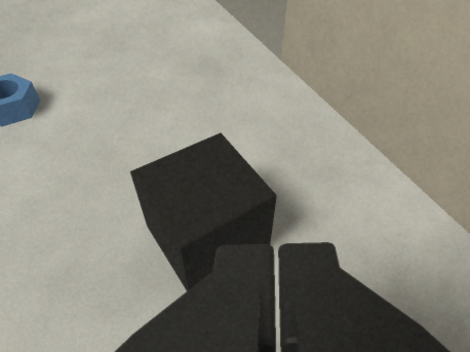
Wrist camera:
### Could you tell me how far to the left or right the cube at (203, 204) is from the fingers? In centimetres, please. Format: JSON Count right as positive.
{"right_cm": -2.6}

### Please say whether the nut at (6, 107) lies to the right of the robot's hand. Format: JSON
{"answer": false}

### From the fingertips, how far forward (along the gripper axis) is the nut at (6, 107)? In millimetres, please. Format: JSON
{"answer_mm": 138}

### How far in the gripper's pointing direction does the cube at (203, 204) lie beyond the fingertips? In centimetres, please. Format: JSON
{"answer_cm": 5.8}

